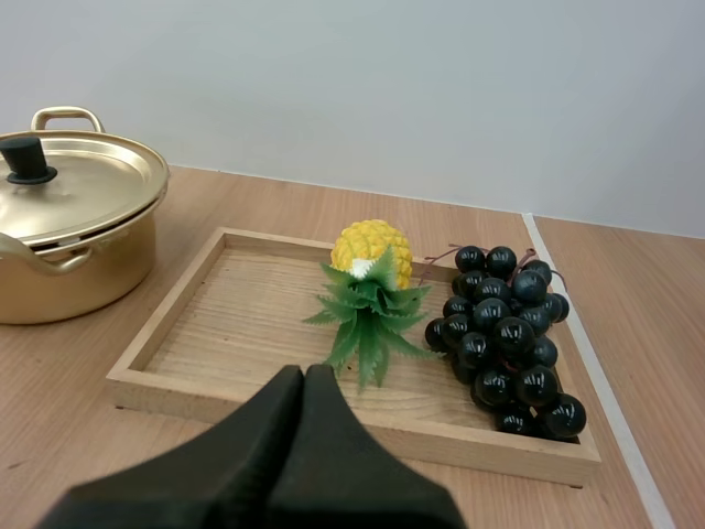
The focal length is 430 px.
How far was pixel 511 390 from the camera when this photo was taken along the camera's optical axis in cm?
22.3

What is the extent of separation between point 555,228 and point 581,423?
293mm

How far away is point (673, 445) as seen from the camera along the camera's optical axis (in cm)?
25.5

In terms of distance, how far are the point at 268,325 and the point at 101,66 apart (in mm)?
348

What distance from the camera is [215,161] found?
48.2cm

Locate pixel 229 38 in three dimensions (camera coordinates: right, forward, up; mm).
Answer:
(-120, 404, 220)

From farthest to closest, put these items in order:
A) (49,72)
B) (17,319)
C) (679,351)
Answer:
(49,72), (679,351), (17,319)

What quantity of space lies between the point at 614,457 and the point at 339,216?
0.299 meters

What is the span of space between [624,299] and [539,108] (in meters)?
0.195

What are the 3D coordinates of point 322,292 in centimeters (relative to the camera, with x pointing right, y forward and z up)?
(-2.5, 32.2, -1.8)

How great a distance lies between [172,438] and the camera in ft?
0.747

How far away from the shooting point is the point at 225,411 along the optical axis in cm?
22.9

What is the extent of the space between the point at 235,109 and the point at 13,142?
8.54 inches

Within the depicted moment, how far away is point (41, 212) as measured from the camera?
25.7cm

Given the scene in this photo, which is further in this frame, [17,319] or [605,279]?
[605,279]

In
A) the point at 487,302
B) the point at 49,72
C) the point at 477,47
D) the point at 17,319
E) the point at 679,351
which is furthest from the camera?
the point at 49,72

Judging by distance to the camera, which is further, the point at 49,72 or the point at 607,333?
the point at 49,72

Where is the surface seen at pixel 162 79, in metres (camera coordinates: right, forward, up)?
(-0.197, 0.434, 0.194)

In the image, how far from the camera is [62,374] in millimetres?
253

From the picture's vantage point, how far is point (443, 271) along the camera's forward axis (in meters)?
0.342

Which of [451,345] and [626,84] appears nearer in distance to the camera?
[451,345]

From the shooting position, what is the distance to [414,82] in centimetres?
40.9

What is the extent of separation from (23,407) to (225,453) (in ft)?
0.786
